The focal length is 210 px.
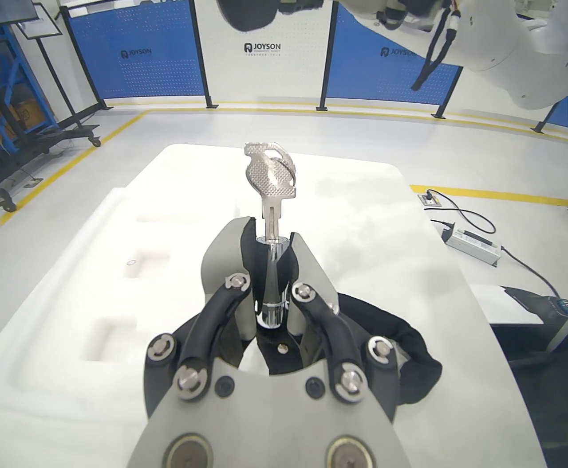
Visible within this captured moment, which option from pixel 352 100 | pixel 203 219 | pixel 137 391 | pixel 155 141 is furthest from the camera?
pixel 352 100

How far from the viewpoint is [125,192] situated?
33.9 centimetres

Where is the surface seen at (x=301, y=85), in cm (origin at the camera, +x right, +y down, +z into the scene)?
(36.6, -184.8, 251.0)

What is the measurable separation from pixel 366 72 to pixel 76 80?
11.484 ft

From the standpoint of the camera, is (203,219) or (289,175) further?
(203,219)

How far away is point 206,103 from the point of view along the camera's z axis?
2.706m

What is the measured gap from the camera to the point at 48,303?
21.4 centimetres

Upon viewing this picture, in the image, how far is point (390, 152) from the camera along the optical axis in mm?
1942

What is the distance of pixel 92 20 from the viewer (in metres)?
2.056

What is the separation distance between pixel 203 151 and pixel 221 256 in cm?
50.5

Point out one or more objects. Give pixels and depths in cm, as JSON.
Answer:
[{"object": "chrome lock cylinder", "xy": [270, 284], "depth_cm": 11.7}, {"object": "silver key", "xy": [270, 176], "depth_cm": 11.0}]

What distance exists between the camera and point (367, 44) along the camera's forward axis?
6.991ft

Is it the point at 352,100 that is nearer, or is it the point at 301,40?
the point at 301,40

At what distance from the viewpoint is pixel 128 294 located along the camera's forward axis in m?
0.231

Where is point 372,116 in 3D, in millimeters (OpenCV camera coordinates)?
(1267, -1523, 2604)

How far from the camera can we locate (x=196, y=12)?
80.16 inches

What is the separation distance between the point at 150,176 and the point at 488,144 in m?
3.244

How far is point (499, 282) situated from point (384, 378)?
1442mm
